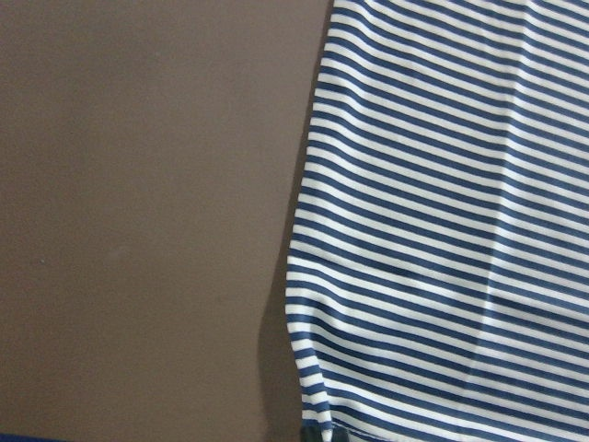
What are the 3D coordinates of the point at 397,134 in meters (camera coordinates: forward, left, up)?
(0.184, -0.044, 0.038)

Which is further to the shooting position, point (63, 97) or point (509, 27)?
point (509, 27)

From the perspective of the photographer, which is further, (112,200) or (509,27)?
(509,27)

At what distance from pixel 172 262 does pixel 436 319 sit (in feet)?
0.365

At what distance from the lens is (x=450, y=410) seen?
17.7cm

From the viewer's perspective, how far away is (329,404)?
16.7 centimetres

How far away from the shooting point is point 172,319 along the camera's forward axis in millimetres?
170

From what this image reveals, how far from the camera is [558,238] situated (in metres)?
0.188

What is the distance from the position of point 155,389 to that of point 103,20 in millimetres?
149

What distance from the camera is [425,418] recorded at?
0.569 feet

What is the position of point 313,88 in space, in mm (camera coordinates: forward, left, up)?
(180, -8, 57)

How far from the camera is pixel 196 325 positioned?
0.170 metres

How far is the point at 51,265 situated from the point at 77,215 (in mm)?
22

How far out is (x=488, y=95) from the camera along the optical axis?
0.190 meters

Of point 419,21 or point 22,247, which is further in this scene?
point 419,21

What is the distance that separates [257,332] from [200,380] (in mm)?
29

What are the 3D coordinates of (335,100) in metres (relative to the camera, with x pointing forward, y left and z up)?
(0.180, -0.017, 0.052)

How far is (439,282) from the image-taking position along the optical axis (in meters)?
0.181

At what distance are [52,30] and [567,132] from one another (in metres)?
0.224

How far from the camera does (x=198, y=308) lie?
171 millimetres
